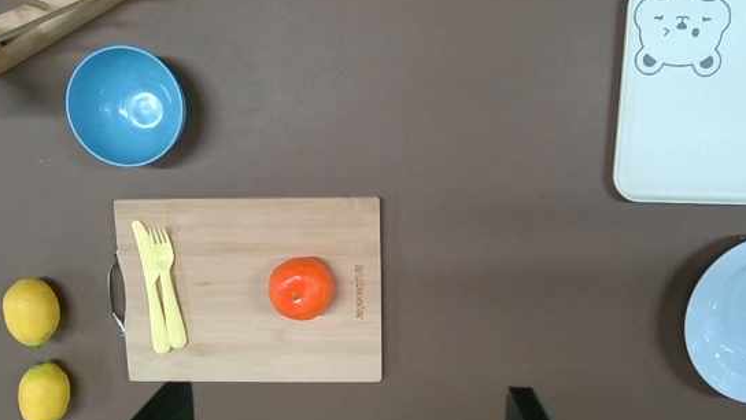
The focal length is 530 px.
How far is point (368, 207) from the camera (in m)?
0.66
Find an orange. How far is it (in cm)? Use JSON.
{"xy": [302, 282], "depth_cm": 61.3}
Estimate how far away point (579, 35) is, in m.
0.64
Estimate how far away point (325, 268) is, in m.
0.65
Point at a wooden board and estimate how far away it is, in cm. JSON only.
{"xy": [232, 240], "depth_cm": 66.3}
